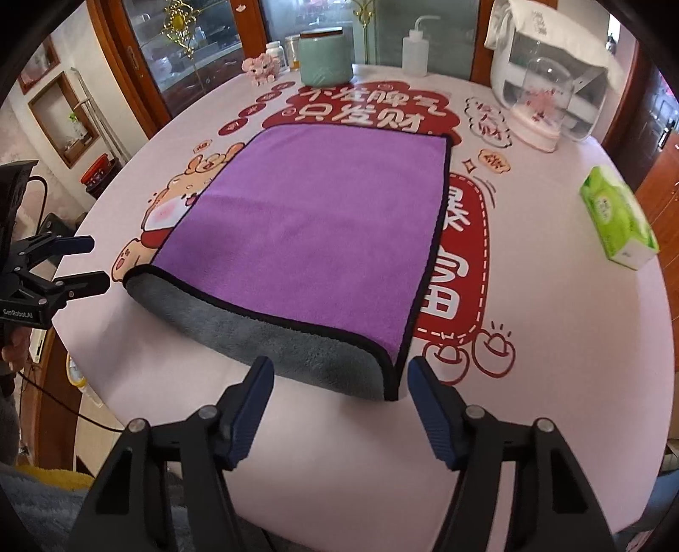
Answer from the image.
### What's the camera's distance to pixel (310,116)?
About 35.7 cm.

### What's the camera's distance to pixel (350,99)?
About 38.0 cm.

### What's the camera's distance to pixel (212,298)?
About 21.5 cm.

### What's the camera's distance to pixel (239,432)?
About 7.1 cm.

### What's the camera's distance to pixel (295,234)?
About 24.1 cm.

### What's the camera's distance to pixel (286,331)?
About 19.3 cm.

